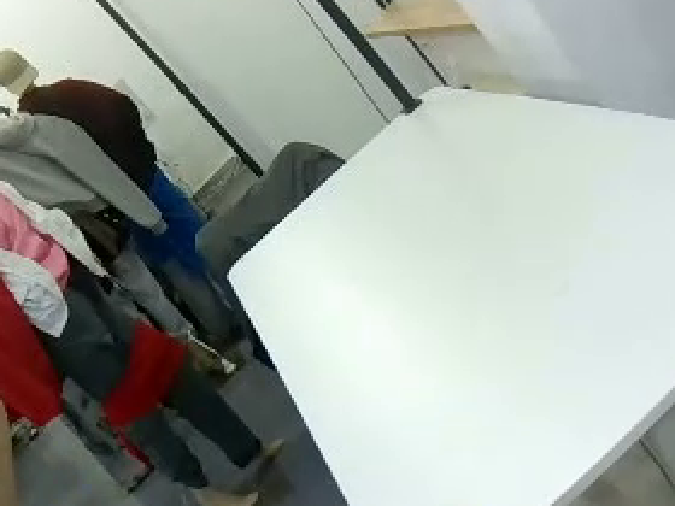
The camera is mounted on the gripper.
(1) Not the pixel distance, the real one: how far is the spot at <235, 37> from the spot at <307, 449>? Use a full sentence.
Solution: The 3D distance between the spot at <235, 37> and the spot at <307, 449> comes to 1.77 metres.
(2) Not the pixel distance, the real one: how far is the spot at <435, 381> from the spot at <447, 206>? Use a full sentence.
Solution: The 3D distance between the spot at <435, 381> and the spot at <447, 206> comes to 0.41 metres.
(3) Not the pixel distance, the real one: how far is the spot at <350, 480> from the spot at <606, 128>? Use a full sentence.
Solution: The 3D distance between the spot at <350, 480> and the spot at <606, 128> comes to 0.58 metres.
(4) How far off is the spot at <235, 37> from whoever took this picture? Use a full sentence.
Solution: The distance between the lens and the spot at <235, 37> is 3.52 metres.
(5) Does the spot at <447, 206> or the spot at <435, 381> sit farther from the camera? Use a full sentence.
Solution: Out of the spot at <447, 206> and the spot at <435, 381>, the one further from the camera is the spot at <447, 206>.
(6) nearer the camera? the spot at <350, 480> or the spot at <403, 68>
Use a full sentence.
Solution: Between the spot at <350, 480> and the spot at <403, 68>, the one more in the foreground is the spot at <350, 480>.
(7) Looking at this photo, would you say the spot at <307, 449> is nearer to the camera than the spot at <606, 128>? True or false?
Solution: False.
